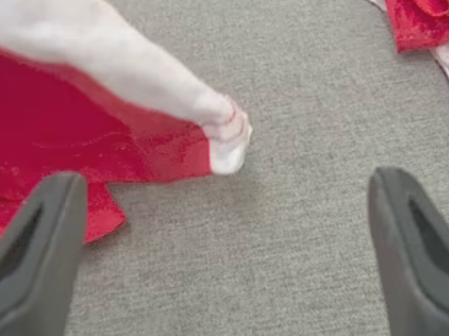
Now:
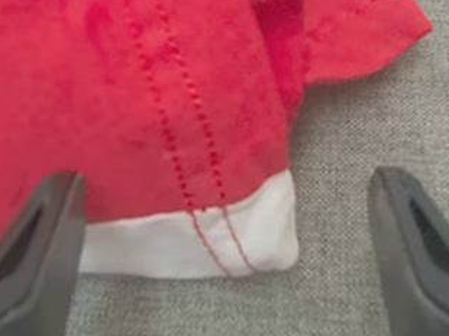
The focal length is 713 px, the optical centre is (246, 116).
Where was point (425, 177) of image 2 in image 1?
[122, 304]
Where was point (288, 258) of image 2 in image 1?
out of view
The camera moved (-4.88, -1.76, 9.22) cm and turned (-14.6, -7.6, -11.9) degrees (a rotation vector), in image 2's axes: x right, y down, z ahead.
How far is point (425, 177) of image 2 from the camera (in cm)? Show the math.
In image 1: (122, 304)
Lens distortion: small
Corrected for the turn = (122, 304) rotated by (14.6, 7.6, 11.9) degrees = (204, 99)
Disparity in x = 204 - 425 = -221 px
Pixels from centre = 204 - 246 = -42 px
Depth = (focal length * move right - pixels from centre * move ahead) / disparity = (713 * (-4.88) - (-42) * 9.22) / (-221) = (-3479.44 - (-387.24)) / (-221) = -3092.2 / (-221) = 14.0 cm
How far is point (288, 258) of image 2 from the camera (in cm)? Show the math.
In image 1: out of view, so can't triangulate
Estimated depth ~ 12.4 cm
